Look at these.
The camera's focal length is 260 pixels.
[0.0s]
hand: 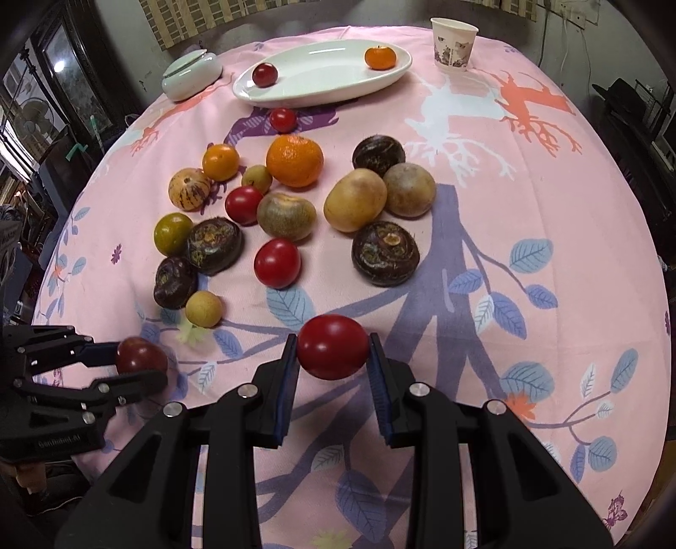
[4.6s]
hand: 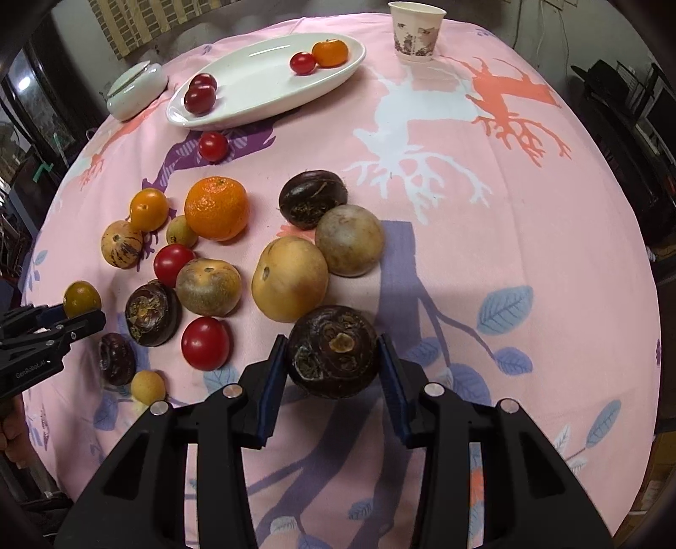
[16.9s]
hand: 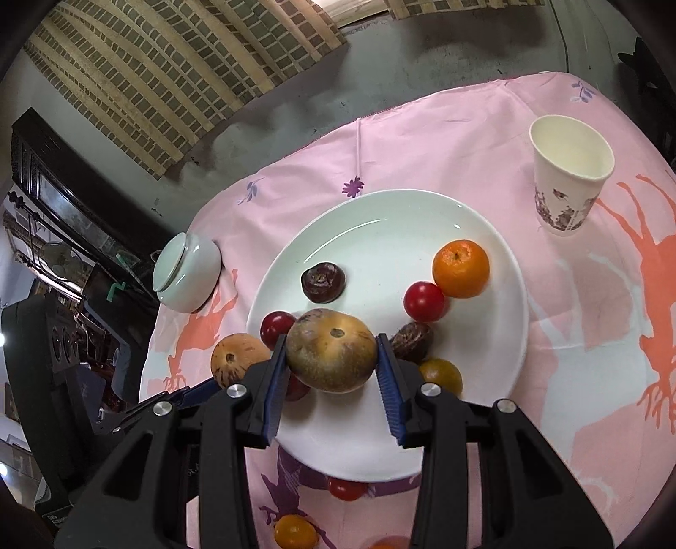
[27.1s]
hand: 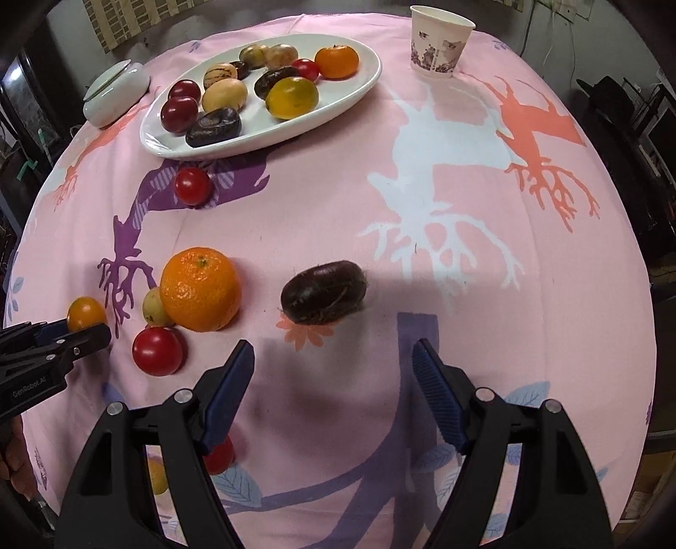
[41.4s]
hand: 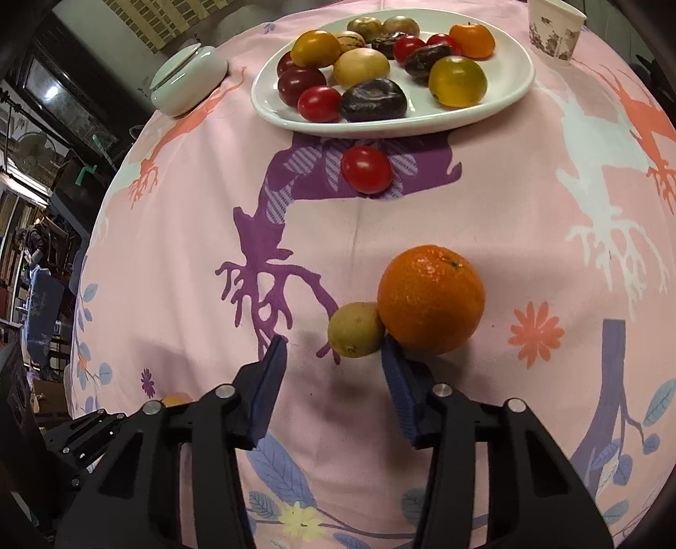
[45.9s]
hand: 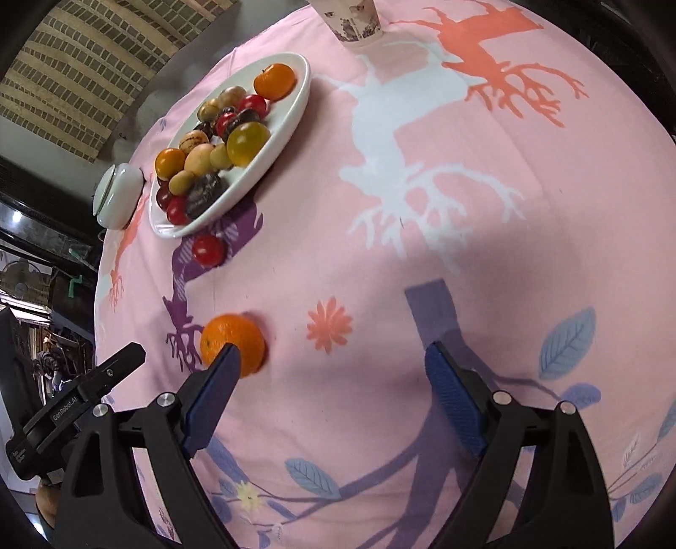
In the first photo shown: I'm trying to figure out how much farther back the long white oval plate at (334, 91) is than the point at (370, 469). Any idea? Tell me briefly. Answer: 10.4 centimeters farther.
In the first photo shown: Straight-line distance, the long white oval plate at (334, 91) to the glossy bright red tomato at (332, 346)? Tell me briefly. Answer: The distance is about 25.0 centimeters.
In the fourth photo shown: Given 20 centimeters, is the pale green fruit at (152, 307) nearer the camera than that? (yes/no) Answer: Yes.
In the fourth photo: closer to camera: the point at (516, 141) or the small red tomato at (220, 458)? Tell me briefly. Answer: the small red tomato at (220, 458)
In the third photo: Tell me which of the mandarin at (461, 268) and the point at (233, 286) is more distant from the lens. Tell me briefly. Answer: That would be the point at (233, 286).
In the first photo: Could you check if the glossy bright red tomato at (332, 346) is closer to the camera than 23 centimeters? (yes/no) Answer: Yes.
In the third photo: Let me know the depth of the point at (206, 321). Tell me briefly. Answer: About 36.0 centimeters from the camera.
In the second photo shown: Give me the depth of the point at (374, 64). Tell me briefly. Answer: 24.6 centimeters or so.
